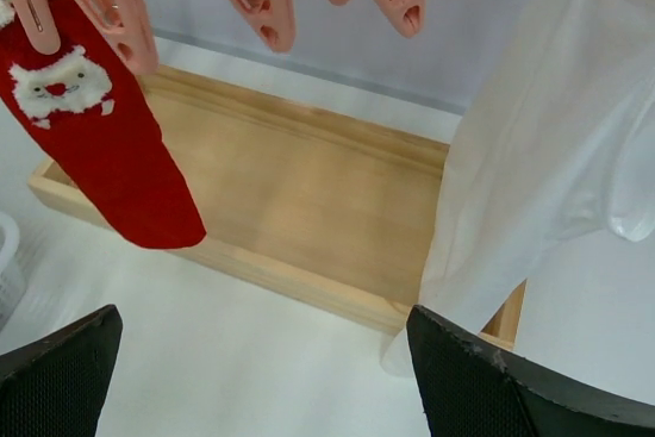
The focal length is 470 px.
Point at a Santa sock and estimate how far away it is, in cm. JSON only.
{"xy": [79, 102], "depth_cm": 26.7}
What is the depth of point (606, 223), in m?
0.223
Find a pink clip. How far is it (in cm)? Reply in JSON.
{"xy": [267, 11], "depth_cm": 21.4}
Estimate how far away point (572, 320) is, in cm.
50.6
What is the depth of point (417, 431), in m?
0.458
